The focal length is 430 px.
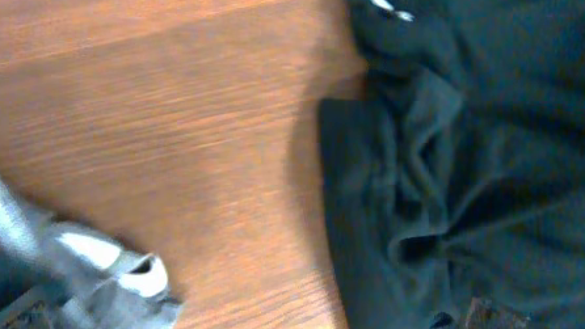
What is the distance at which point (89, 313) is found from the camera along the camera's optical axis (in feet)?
0.999

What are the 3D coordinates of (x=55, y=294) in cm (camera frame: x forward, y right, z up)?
(26.3, -15.3, -8.4)

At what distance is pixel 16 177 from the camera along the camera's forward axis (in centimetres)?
33.6

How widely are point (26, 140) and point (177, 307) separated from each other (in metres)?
0.186

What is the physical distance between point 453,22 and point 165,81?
10.24 inches

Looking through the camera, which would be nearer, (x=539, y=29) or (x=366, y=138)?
(x=366, y=138)

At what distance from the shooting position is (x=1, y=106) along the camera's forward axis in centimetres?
33.5

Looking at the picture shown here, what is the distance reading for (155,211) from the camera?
1.158 ft

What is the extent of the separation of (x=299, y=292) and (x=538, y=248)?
0.217 m

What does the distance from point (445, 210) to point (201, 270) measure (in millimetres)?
218

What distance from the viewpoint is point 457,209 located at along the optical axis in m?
0.384

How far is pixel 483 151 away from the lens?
39.1 cm

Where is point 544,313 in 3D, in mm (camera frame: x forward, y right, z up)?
(397, 228, -135)

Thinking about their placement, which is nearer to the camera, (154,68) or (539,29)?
(154,68)

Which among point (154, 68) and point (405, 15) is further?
point (405, 15)

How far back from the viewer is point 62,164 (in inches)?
13.45

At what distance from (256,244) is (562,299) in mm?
280

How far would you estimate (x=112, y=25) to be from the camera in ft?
1.144

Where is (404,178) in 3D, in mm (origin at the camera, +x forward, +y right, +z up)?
(370, 95, -12)

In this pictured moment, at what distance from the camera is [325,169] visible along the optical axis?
14.63 inches

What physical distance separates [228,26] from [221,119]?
8.0 centimetres
